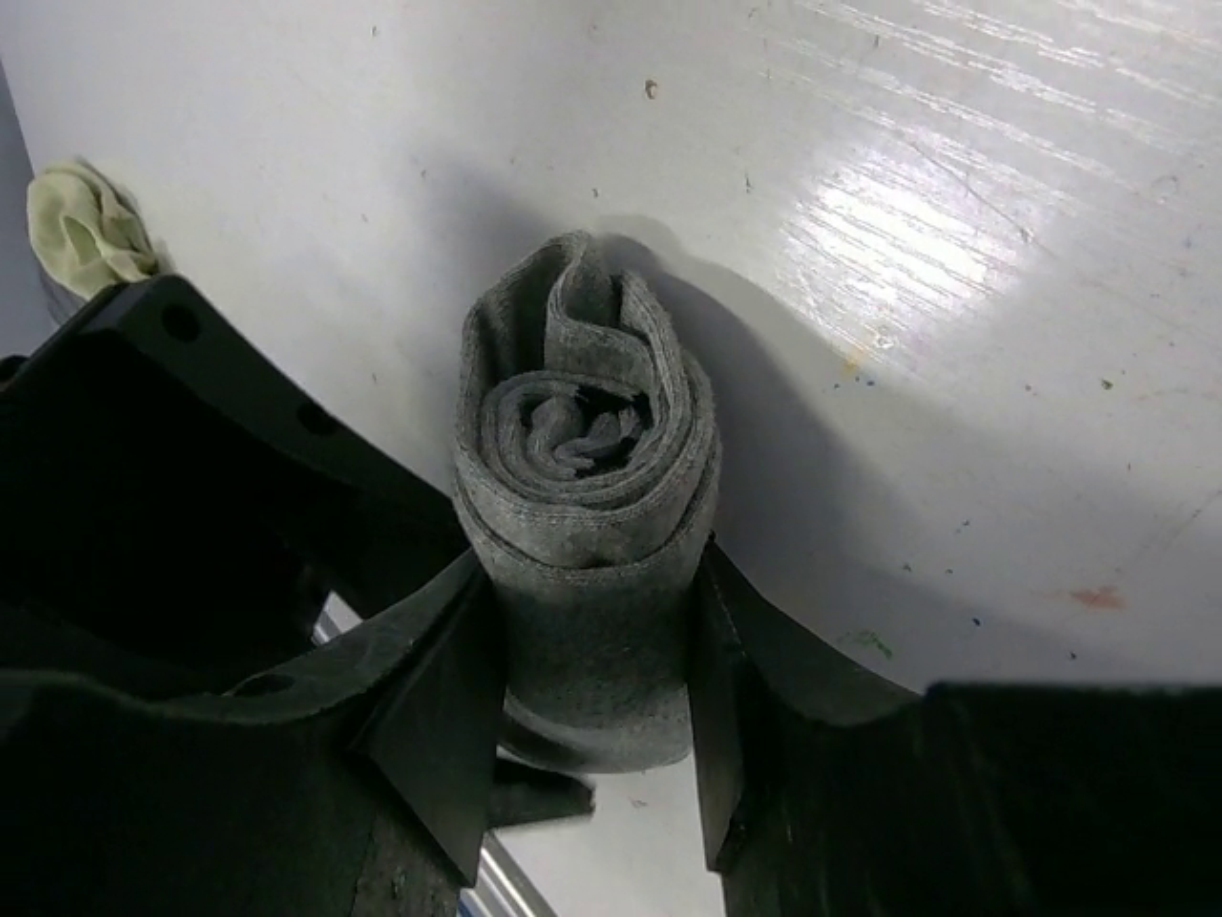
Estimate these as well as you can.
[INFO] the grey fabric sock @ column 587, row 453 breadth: 4 centimetres
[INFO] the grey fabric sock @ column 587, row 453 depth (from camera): 11 centimetres
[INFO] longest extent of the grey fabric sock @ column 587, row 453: 9 centimetres
